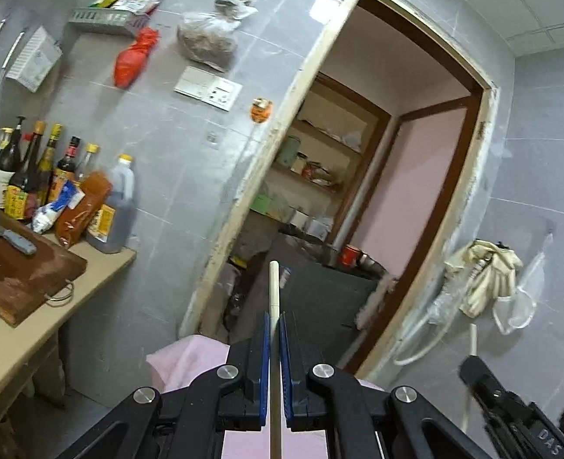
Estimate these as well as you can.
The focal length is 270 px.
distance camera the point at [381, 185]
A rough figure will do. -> approximately 6 feet
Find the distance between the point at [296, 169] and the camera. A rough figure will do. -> approximately 7 feet
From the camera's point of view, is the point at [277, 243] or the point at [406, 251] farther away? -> the point at [277, 243]
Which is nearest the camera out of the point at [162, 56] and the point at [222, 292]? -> the point at [162, 56]
